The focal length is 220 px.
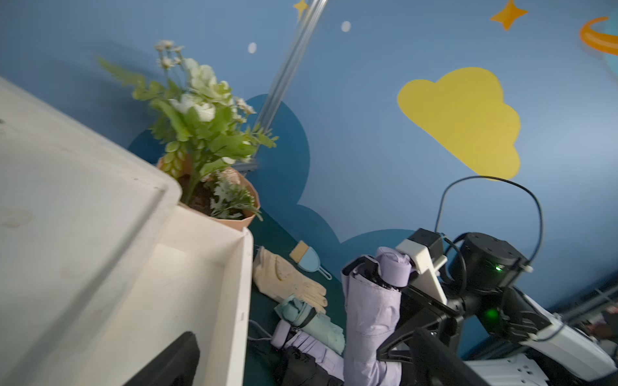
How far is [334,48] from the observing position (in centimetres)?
65.2

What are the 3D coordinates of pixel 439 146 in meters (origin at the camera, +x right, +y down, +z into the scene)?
(0.346, -0.113, 0.591)

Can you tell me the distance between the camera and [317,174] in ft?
2.437

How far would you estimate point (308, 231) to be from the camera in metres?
0.801

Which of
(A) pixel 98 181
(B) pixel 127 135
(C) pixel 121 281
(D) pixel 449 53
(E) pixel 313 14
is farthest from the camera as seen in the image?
(E) pixel 313 14

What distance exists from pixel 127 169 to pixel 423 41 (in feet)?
2.182

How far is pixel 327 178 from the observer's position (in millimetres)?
732

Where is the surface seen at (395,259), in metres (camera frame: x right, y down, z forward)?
(0.095, 0.070, 0.241)

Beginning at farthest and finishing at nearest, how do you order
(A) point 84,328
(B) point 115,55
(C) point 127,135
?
1. (C) point 127,135
2. (B) point 115,55
3. (A) point 84,328

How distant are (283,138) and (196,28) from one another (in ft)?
1.199

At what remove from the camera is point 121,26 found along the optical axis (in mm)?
364

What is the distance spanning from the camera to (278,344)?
0.435m

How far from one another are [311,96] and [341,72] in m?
0.107

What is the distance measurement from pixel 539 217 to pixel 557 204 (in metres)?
0.042

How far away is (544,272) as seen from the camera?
1.833 ft

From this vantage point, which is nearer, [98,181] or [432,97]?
[98,181]

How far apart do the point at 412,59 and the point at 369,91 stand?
4.70 inches

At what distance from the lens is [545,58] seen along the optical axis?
1.578 feet

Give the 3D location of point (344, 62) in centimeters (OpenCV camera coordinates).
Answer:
(10.3, -34.9, 64.7)

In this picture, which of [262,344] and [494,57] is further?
[494,57]

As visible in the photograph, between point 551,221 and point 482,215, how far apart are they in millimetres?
134

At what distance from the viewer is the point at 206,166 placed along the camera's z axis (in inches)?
15.48

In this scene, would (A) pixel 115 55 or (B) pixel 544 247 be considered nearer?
(A) pixel 115 55
